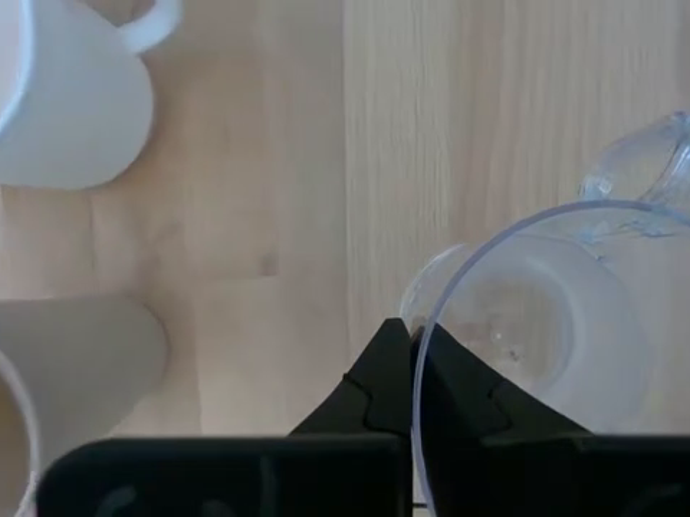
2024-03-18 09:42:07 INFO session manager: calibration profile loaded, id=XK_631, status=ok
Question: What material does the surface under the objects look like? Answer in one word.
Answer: Wood

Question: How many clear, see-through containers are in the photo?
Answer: Just one

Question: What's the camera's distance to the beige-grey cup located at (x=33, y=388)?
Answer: Approx. 14.2 cm

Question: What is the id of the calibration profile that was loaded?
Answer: The calibration profile id is XK_631.

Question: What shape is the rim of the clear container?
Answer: The rim is round.

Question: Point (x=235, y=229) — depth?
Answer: Approx. 24.1 cm

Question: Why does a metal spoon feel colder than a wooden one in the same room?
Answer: Metal conducts heat away from your hand faster than wood does.

